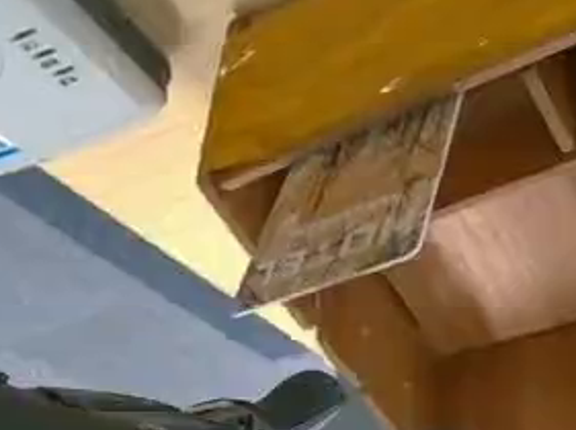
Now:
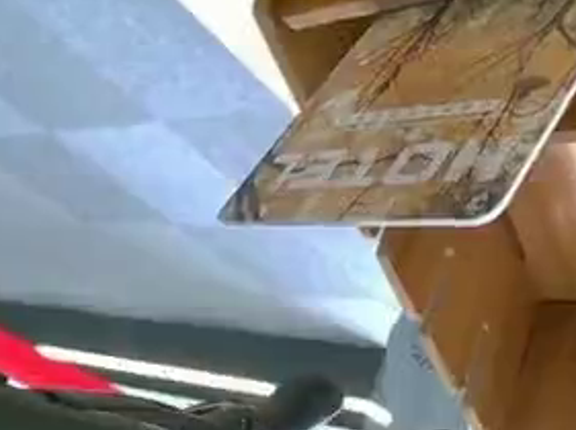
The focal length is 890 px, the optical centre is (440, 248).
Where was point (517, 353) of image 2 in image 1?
[433, 401]
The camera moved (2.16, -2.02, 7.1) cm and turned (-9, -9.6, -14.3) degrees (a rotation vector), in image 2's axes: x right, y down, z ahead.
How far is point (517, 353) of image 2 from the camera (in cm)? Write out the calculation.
Match in image 1: (433, 401)
Lens distortion: small
Corrected for the turn = (433, 401) rotated by (9, 9.6, 14.3) degrees = (561, 274)
Shift in y = 274 − 353 = -79 px
Pixels from centre = 274 − 248 = 26 px
Depth = (focal length × move down − pixels from centre × move ahead) ÷ shift = (890 × (-2.02) − 26 × 7.1) ÷ (-79) = (-1797.8 − 184.6) ÷ (-79) = -1982.4 ÷ (-79) = 25.1 cm
